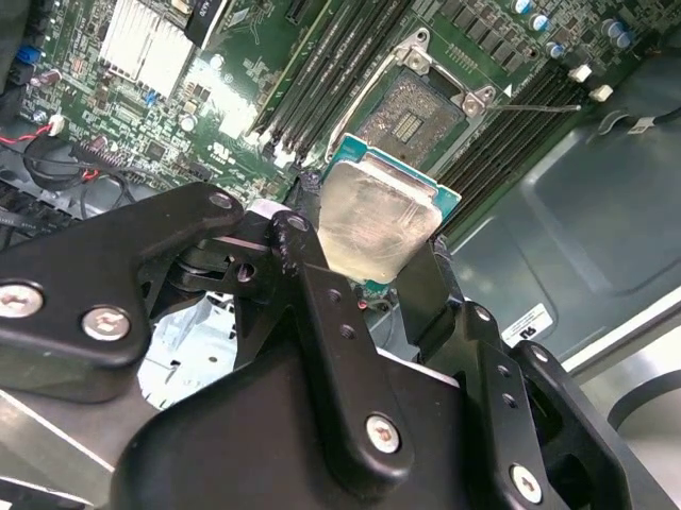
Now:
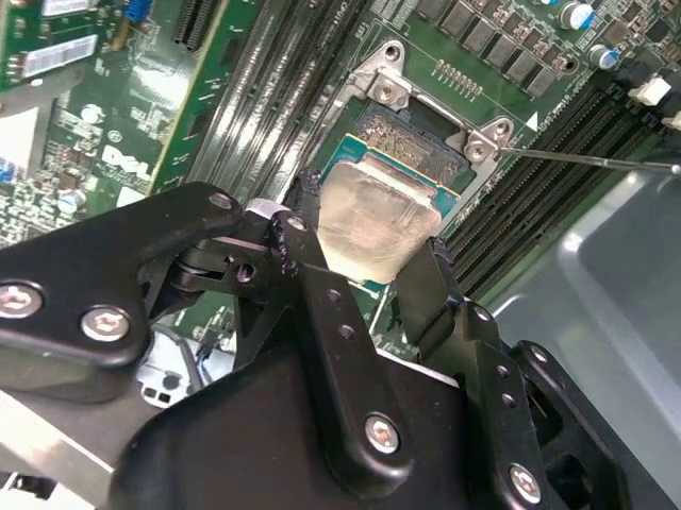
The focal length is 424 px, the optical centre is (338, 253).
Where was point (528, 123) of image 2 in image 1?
[505, 91]
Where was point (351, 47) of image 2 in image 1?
[396, 30]
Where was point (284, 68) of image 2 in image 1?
[351, 41]
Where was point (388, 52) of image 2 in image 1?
[419, 36]
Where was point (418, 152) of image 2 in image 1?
[432, 105]
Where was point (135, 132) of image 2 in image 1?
[243, 76]
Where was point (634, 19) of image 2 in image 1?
[573, 27]
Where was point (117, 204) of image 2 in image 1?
[219, 128]
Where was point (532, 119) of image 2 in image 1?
[508, 88]
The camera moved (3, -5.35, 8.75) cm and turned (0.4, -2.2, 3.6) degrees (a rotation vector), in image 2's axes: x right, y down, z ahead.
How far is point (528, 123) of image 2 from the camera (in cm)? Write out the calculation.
Match in image 1: (505, 91)
Lens distortion: small
Corrected for the turn = (505, 91) rotated by (-0.4, 2.2, -3.6) degrees = (513, 81)
Parallax in y = 81 − 123 = -42 px
Pixels from centre = 81 − 253 = -172 px
Depth = (focal length × move down − pixels from centre × move ahead) ÷ parallax = (424 × (-5.35) − (-172) × 8.75) ÷ (-42) = (-2268.4 − (-1505)) ÷ (-42) = -763.4 ÷ (-42) = 18.2 cm
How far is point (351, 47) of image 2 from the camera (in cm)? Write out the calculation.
Match in image 1: (396, 30)
Lens distortion: small
Corrected for the turn = (396, 30) rotated by (-0.4, 2.2, -3.6) degrees = (398, 29)
Parallax in x = 398 − 351 = 47 px
Pixels from centre = 398 − 338 = 60 px
Depth = (focal length × move right − pixels from centre × move ahead) ÷ parallax = (424 × 3 − 60 × 8.75) ÷ 47 = (1272 − 525) ÷ 47 = 747 ÷ 47 = 15.9 cm
